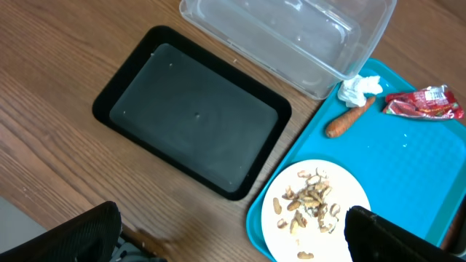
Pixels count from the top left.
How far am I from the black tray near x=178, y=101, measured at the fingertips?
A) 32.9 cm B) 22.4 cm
A)
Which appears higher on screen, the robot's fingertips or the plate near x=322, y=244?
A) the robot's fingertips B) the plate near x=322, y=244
A)
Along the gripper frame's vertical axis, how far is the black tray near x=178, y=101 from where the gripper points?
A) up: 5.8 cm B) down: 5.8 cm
B)
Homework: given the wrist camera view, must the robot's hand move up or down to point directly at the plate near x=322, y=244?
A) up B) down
B)
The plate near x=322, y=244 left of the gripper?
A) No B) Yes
A)
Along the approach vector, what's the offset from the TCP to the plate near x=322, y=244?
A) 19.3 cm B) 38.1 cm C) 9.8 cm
A)
